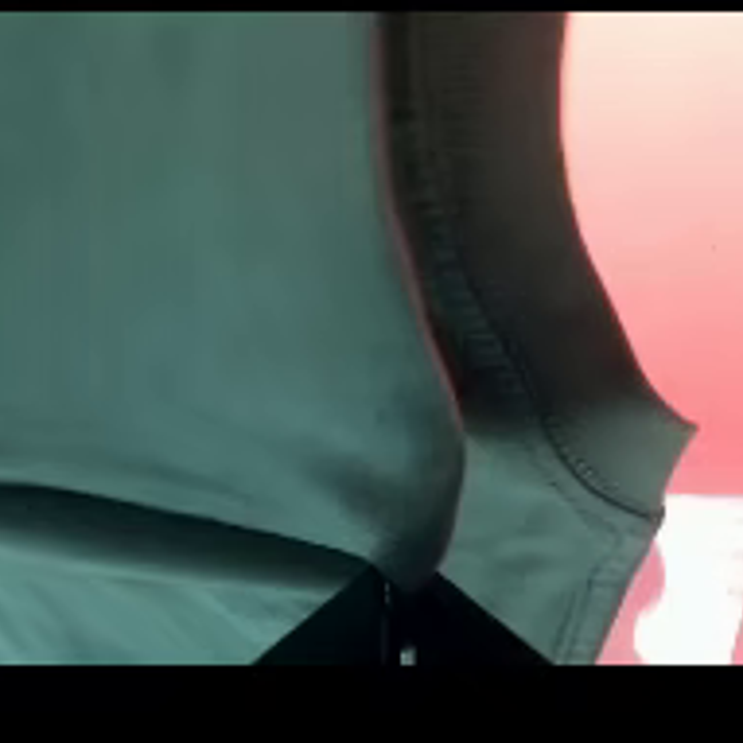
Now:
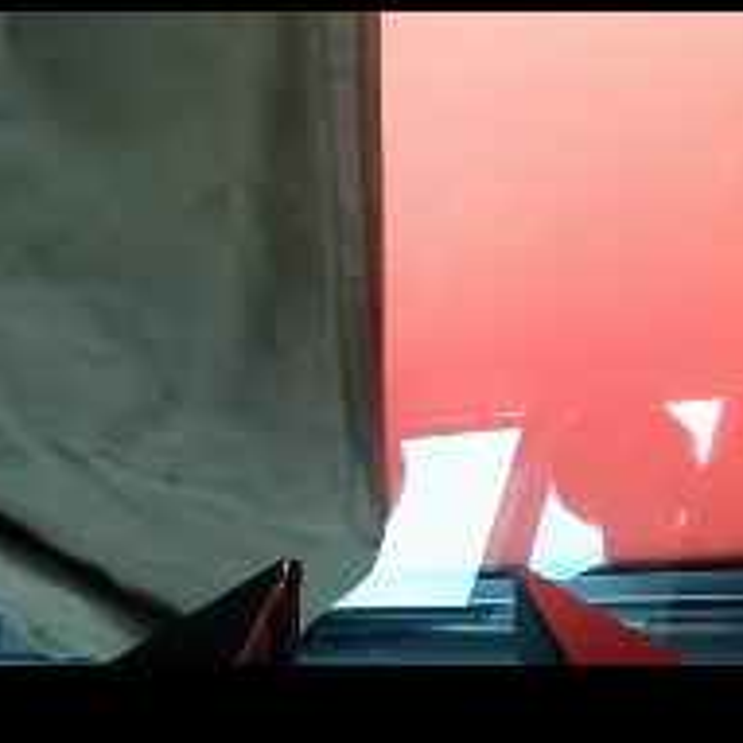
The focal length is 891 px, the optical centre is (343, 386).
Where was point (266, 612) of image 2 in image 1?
on the gripper
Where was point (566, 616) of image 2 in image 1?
on the gripper
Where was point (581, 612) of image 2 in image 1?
on the gripper
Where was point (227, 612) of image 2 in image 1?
on the gripper
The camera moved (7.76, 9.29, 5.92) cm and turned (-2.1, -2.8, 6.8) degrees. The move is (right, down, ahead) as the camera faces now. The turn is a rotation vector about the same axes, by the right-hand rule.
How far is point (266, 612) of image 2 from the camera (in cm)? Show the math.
Same point in image 1: it moves with the camera, so can't triangulate
Estimated depth ≈ 16.7 cm
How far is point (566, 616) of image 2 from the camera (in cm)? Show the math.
Same point in image 1: it moves with the camera, so can't triangulate
Estimated depth ≈ 16.0 cm
